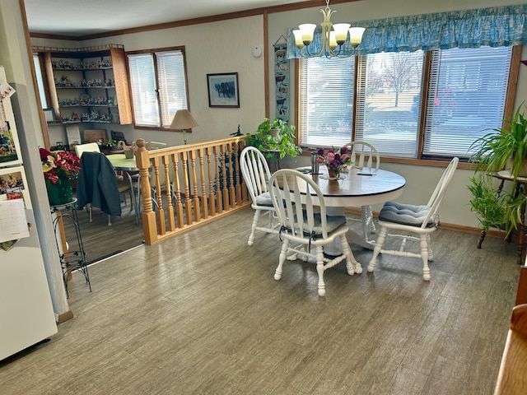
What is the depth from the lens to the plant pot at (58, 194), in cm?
257.2
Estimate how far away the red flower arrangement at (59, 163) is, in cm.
249.2
